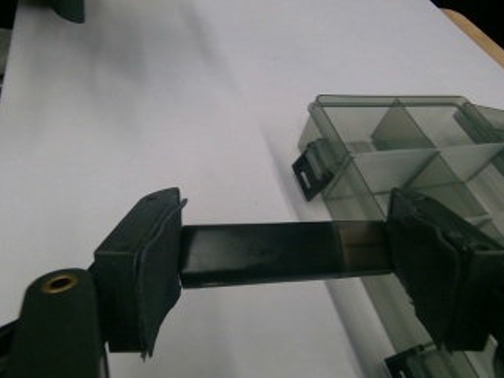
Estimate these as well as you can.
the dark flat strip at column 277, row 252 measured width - 1.4 centimeters
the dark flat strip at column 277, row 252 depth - 8.5 centimeters
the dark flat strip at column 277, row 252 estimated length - 5.2 centimeters
